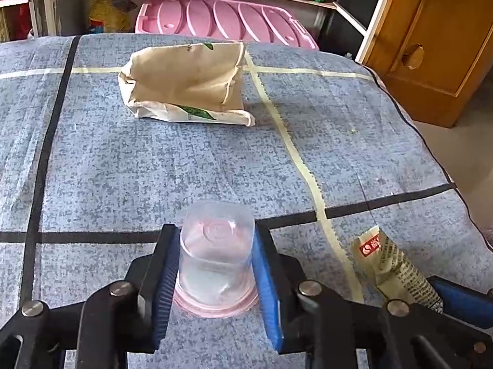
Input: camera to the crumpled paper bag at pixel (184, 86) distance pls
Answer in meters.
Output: 0.198 m, roughly.
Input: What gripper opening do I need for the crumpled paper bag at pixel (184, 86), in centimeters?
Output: Somewhere near 5.3 cm.
